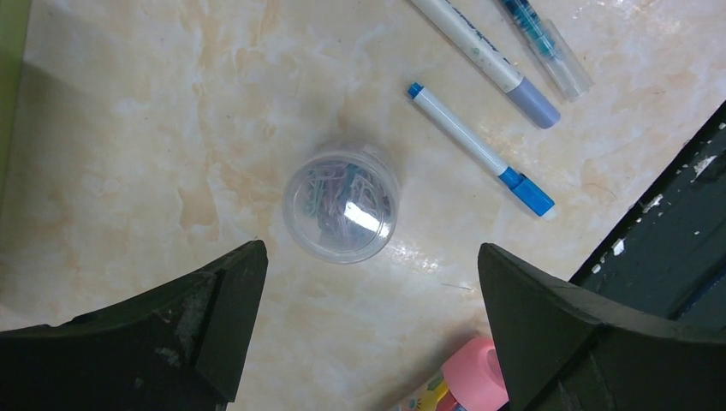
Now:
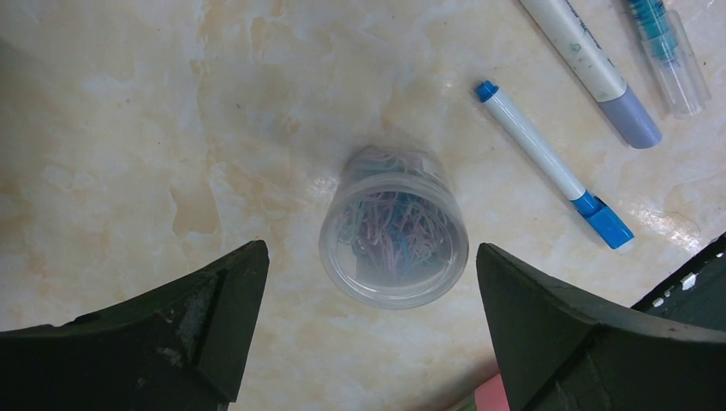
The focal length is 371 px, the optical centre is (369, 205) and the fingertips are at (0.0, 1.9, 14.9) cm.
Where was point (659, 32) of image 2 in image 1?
[538, 34]
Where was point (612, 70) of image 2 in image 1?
[508, 66]
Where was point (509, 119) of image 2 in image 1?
[437, 112]
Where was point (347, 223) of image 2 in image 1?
[309, 200]
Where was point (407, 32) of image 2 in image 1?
[351, 51]
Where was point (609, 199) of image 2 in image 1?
[533, 174]
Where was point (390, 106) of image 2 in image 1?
[344, 109]
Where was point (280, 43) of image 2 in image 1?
[257, 66]
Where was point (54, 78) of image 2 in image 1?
[93, 105]
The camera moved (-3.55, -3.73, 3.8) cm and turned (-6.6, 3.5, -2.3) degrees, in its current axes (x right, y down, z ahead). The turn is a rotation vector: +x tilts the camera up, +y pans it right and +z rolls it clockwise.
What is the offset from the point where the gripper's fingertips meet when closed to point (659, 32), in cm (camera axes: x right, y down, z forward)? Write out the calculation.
Same point in image 1: (538, 34)
Lens distortion: small
With the camera's turn undone = (538, 34) rotated by (6.6, -3.5, 2.3) degrees = (528, -8)
Shift in x = 528 − 659 = -131 px
Pixels from centre = 528 − 369 = 159 px
Depth = (focal length × move right − pixels from centre × move ahead) ÷ shift = (371 × (-3.55) − 159 × 3.8) ÷ (-131) = (-1317.05 − 604.2) ÷ (-131) = -1921.25 ÷ (-131) = 14.7 cm
Right of the camera ≈ 11.7 cm
Down from the camera ≈ -7.0 cm
From the fingertips = (right, down, depth) − fingertips = (11.7, -7.0, 14.7) − (0.0, 1.9, 14.9) = (11.7, -8.9, -0.2) cm
Would closing now pinch that exact spot? no
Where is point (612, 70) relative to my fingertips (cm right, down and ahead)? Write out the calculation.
Same point in image 1: (508, 66)
Lens distortion: small
With the camera's turn undone = (508, 66) rotated by (6.6, -3.5, 2.3) degrees = (495, 24)
Shift in x = 495 − 612 = -117 px
Pixels from centre = 495 − 369 = 126 px
Depth = (focal length × move right − pixels from centre × move ahead) ÷ shift = (371 × (-3.55) − 126 × 3.8) ÷ (-117) = (-1317.05 − 478.8) ÷ (-117) = -1795.85 ÷ (-117) = 15.3 cm
Right of the camera = (x − centre x) × depth ÷ focal length = (612 − 369) × 15.3 ÷ 371 = 10.0 cm
Down from the camera = (y − centre y) × depth ÷ focal length = (70 − 205) × 15.3 ÷ 371 = -5.6 cm
From the fingertips = (right, down, depth) − fingertips = (10.0, -5.6, 15.3) − (0.0, 1.9, 14.9) = (10.0, -7.5, 0.4) cm
Would closing now pinch that exact spot? no
